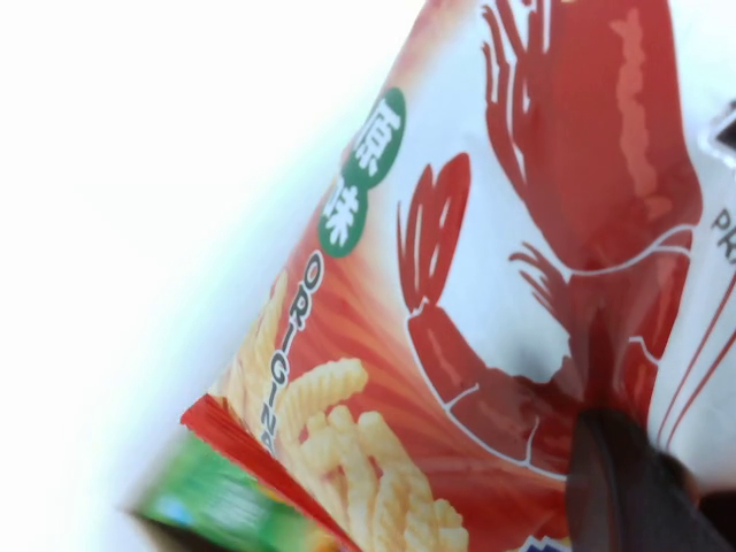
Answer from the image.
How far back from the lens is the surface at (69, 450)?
about 37.0 centimetres
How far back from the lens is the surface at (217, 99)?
about 32.2 centimetres
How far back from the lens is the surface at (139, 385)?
about 37.3 centimetres
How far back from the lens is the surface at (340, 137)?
about 36.5 centimetres
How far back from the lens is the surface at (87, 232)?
about 32.1 centimetres
